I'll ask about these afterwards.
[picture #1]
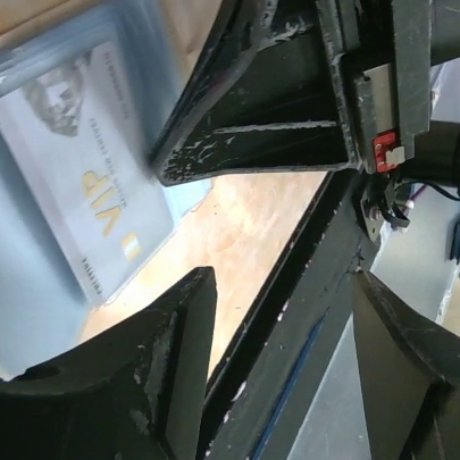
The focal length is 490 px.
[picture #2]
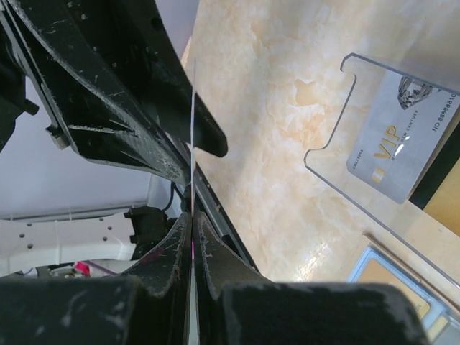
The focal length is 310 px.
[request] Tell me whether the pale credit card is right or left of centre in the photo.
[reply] right
